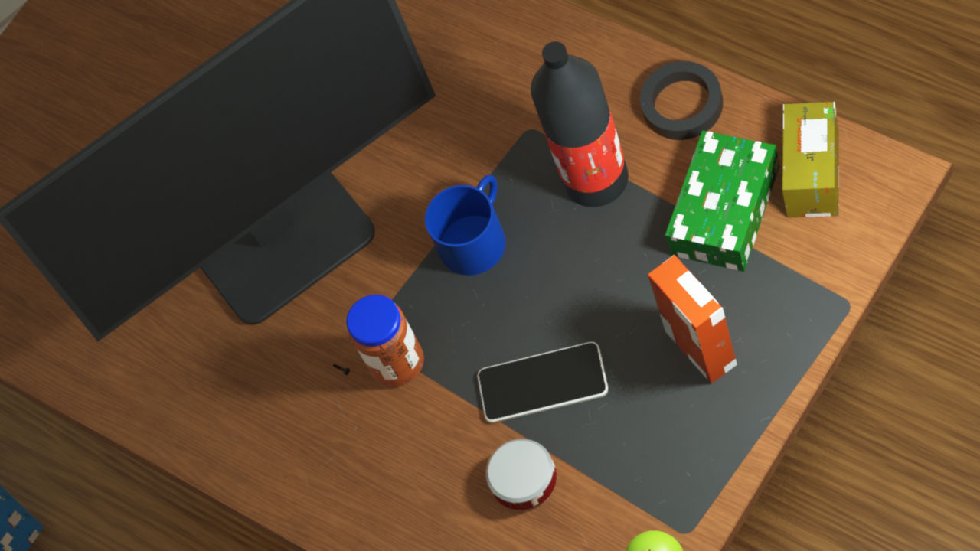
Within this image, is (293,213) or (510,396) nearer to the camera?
(510,396)

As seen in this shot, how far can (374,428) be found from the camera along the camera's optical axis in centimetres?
292.3

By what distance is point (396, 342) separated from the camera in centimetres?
284.7

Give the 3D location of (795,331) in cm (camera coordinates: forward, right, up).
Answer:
(286.4, 38.4, -7.1)

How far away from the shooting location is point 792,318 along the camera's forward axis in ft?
9.43

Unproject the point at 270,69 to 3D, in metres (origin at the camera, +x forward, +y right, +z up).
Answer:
(2.798, -0.269, 0.253)

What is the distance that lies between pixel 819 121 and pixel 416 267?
1.846ft

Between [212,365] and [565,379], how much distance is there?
18.90 inches

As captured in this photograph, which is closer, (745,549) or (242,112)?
(242,112)

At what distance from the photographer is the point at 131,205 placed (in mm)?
2821

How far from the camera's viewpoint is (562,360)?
290.4cm

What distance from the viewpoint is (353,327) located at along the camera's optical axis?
2843 millimetres

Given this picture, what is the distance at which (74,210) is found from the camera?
108.72 inches

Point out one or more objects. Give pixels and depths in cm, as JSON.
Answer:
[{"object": "jar", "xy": [384, 340], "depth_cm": 283.3}, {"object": "box", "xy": [810, 159], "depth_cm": 288.7}]

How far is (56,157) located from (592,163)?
808mm

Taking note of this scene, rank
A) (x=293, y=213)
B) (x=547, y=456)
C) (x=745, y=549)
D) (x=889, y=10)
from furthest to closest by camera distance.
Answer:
(x=889, y=10), (x=745, y=549), (x=293, y=213), (x=547, y=456)

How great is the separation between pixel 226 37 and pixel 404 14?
26.2 cm

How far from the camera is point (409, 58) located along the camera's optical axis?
9.690 ft
